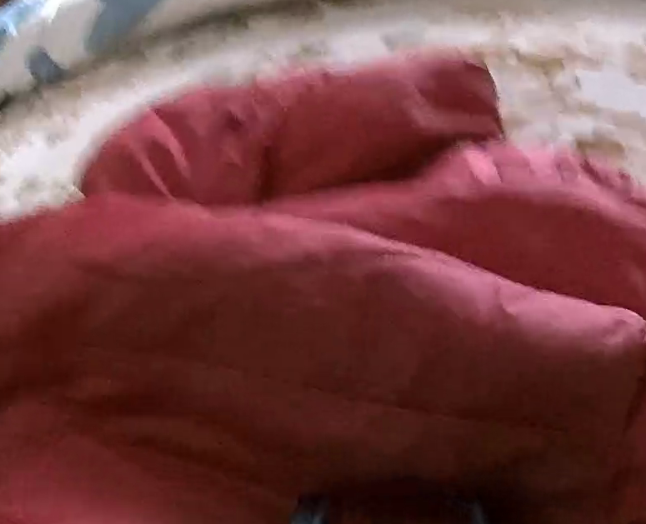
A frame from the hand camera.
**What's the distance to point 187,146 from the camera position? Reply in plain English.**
11.5 in.

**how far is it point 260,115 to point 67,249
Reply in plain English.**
Best guess: 6.4 in.

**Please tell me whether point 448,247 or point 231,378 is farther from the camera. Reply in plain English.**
Farther: point 448,247

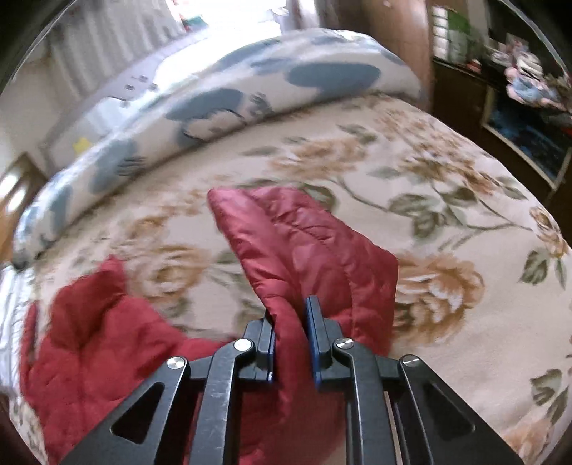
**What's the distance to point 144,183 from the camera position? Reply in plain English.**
18.9 in.

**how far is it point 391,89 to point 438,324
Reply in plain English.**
Best guess: 27.1 in.

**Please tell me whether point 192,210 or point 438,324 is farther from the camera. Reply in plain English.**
Farther: point 192,210

